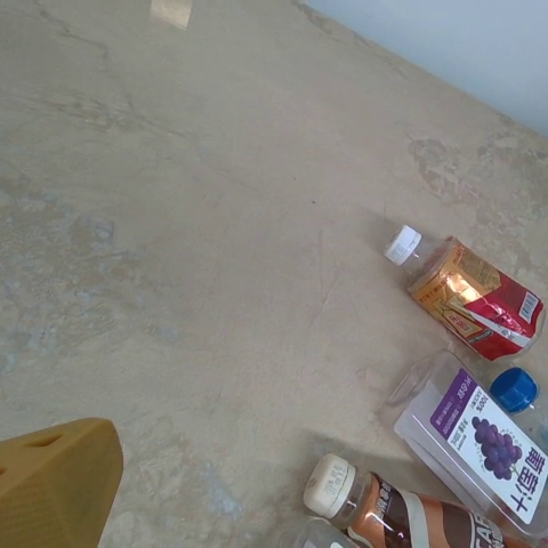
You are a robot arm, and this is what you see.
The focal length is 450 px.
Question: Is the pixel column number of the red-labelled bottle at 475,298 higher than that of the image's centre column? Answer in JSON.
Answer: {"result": "yes"}

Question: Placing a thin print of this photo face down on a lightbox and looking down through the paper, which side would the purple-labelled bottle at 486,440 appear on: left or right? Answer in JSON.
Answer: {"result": "left"}

